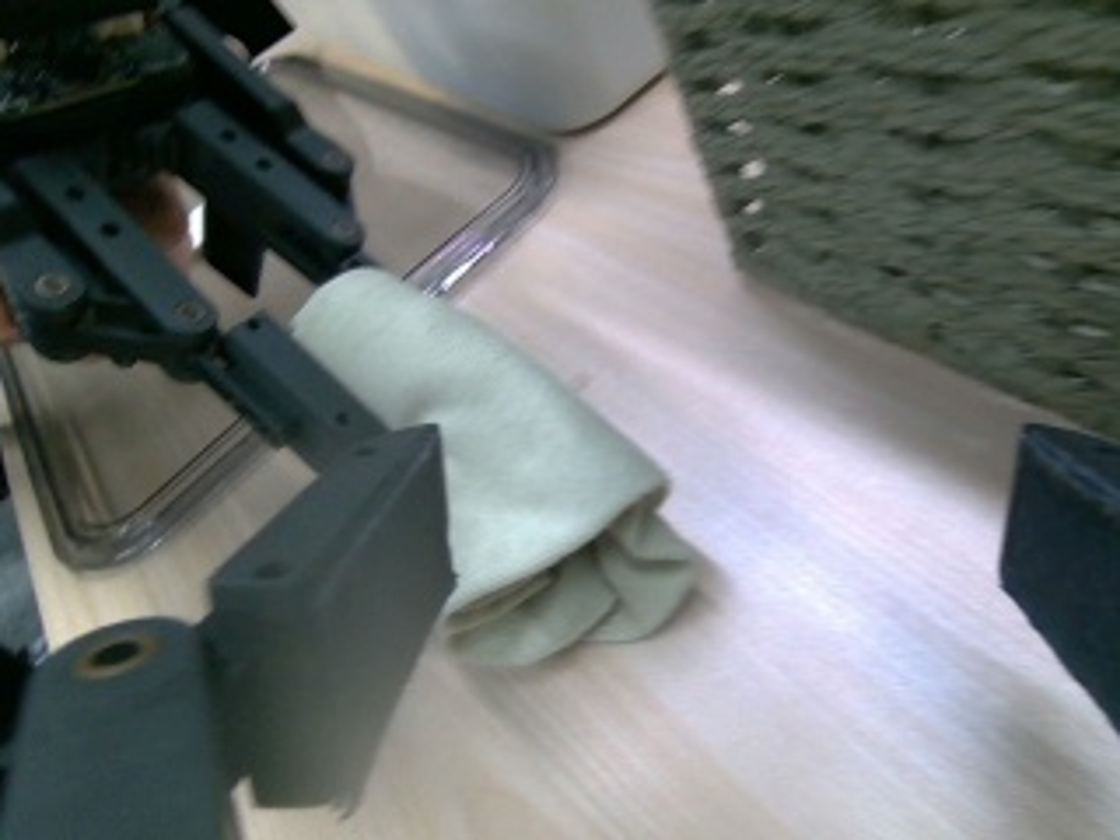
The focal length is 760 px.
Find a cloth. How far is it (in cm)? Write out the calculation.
Position in the image: (516, 456)
Opposite edges: (422, 292), (597, 639)
Size in pixels = √((597 − 422)² + (639 − 292)²) = 389 px
Actual size ≈ 8.0 cm
Depth = focal length × actual size ÷ size in pixels = 760 × 8.0 ÷ 389 = 15.6 cm
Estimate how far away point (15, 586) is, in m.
1.264
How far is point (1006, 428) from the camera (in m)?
0.153
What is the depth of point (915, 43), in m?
0.115
